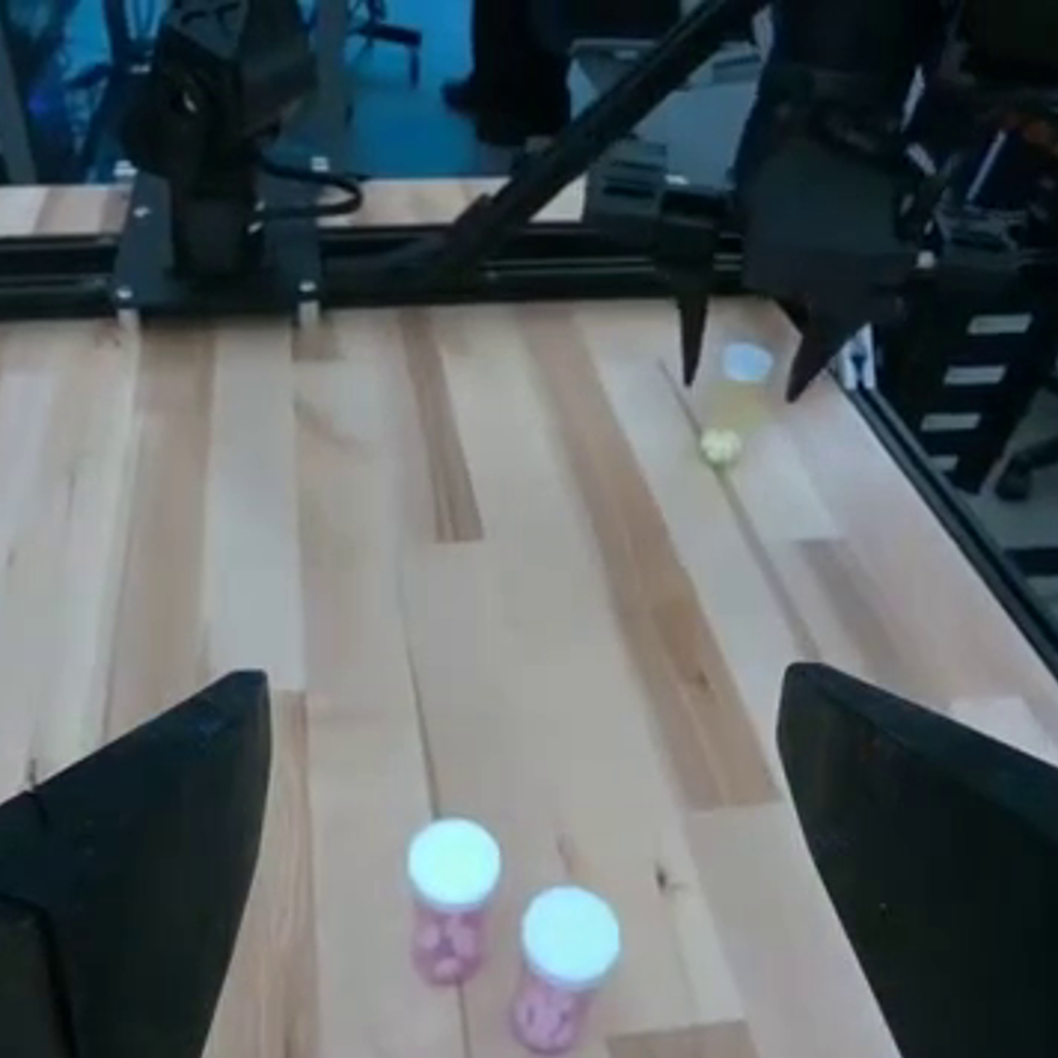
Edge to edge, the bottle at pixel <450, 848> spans 2.1 centimetres.
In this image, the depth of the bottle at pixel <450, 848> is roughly 27.4 centimetres.
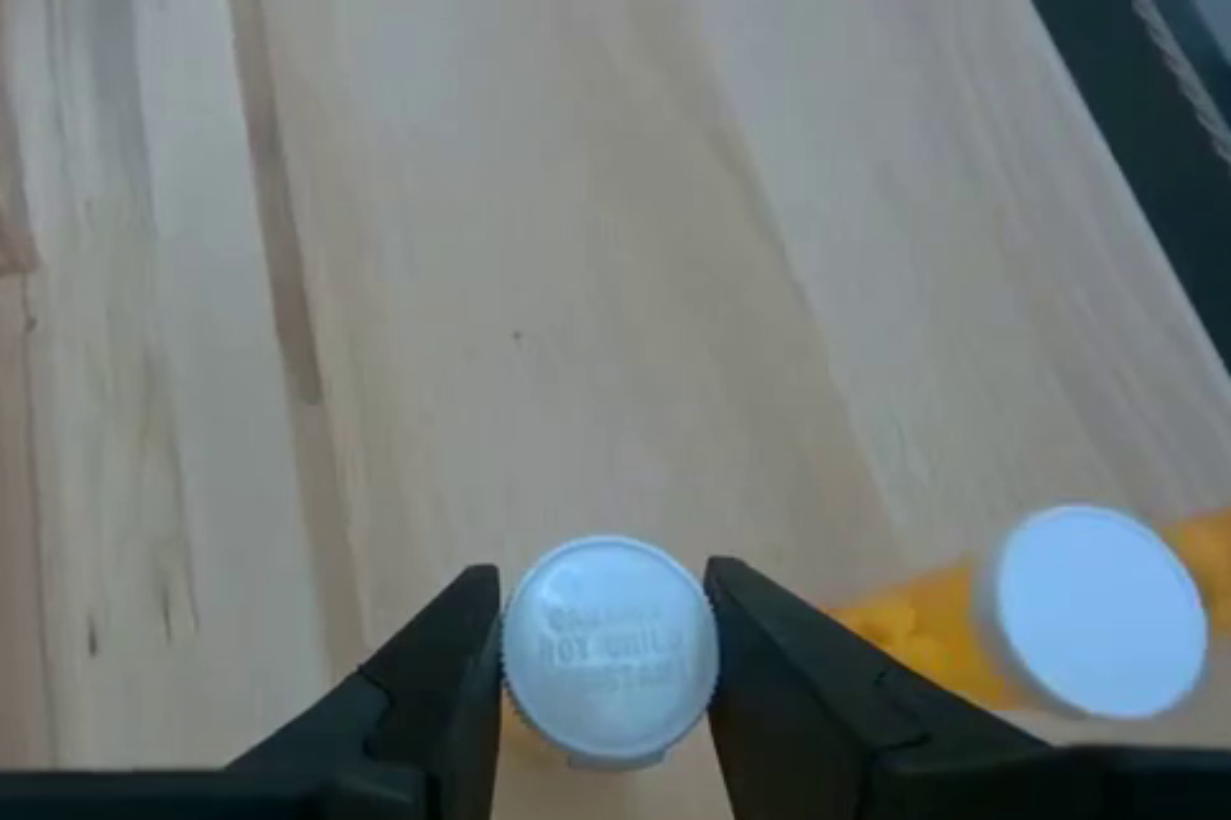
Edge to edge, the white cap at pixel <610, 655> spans 2.5 centimetres.
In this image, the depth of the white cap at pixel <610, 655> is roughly 9.5 centimetres.
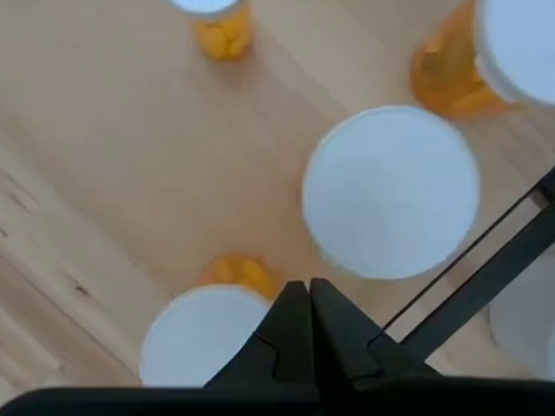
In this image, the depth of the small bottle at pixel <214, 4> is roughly 10.9 centimetres.
